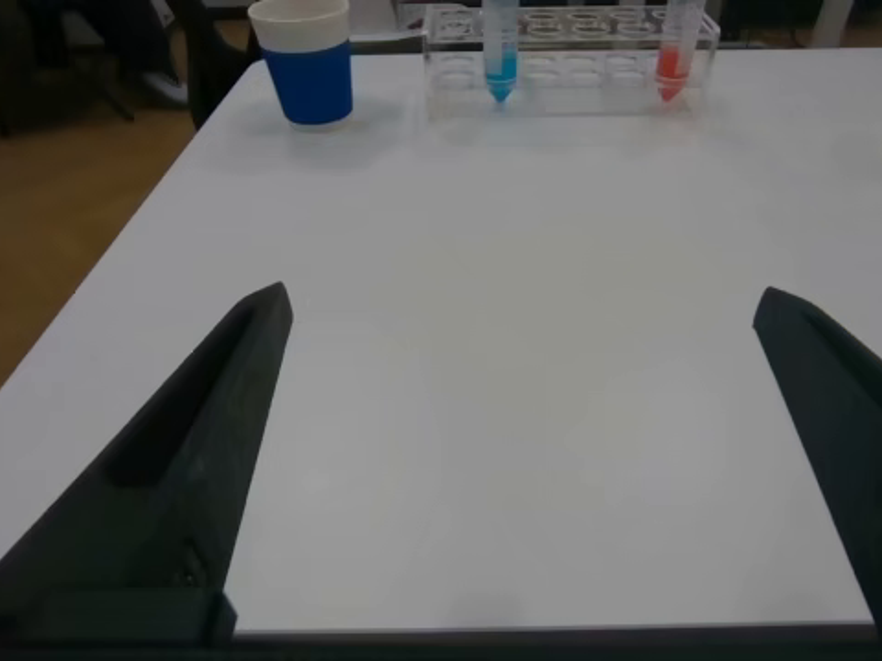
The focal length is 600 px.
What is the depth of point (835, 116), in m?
0.51
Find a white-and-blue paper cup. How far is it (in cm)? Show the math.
Position in the image: (300, 26)
Endpoints: (267, 65), (350, 61)
Size in pixels = √((350 - 267)² + (65 - 61)²) = 83 px
Physical size ≈ 6.4 cm
Depth = focal length × physical size / size in pixels = 600 × 6.4 / 83 = 46.3 cm
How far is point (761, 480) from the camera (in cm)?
25.5
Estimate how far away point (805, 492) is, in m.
0.25
